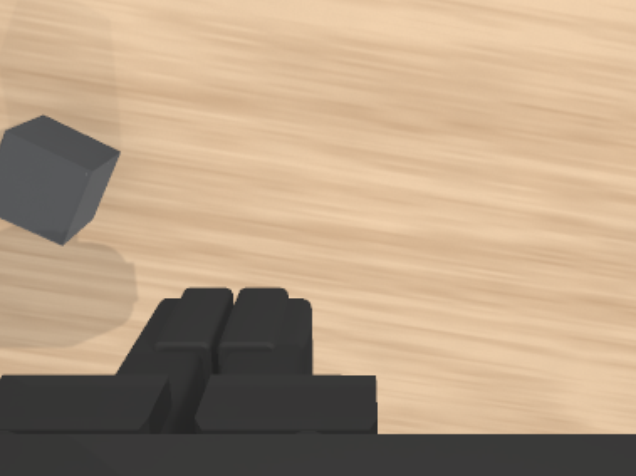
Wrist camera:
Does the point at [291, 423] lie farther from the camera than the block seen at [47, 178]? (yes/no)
no

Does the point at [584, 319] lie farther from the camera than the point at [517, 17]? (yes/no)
yes

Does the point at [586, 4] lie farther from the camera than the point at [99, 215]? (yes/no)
no

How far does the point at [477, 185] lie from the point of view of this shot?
267 mm

